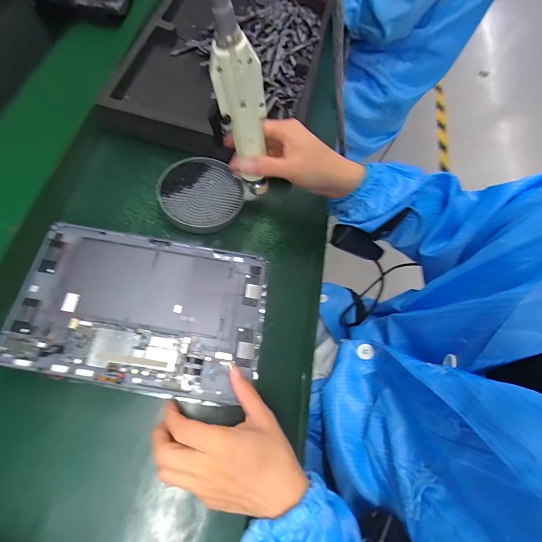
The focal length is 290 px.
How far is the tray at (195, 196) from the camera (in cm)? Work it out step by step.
Endpoints: (156, 196), (244, 196)
Real size: about 12.1 cm
Apparent size = 244 - 156 = 88 px
Distance from the camera = focal length * real size / apparent size = 290 * 12.1 / 88 = 39.9 cm
